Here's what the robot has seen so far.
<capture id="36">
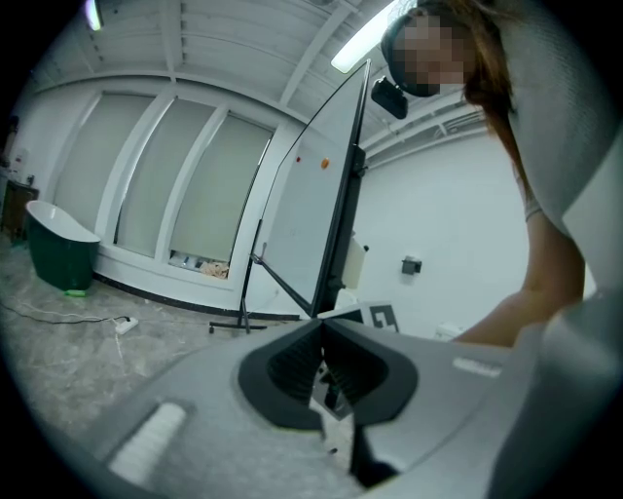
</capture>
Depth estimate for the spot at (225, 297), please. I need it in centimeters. approximately 139 centimeters
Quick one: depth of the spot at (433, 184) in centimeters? approximately 122 centimeters
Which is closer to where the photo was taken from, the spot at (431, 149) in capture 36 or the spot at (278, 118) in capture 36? the spot at (431, 149) in capture 36
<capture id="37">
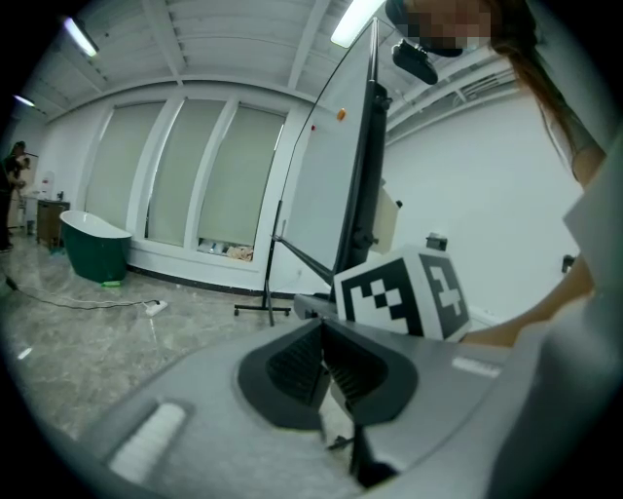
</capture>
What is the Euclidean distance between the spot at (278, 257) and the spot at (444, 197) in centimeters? approximately 182 centimeters
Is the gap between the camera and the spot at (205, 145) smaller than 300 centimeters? yes
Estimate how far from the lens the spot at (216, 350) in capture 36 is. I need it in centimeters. approximately 6 centimeters
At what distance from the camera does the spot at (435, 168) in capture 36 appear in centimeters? approximately 120 centimeters
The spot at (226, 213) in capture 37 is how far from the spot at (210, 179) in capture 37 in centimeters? approximately 47 centimeters
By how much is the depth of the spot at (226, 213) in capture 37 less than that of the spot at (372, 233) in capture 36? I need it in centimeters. 30 centimeters
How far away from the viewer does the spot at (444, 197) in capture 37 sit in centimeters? approximately 106 centimeters
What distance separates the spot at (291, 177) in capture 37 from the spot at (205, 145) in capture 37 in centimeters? approximately 117 centimeters
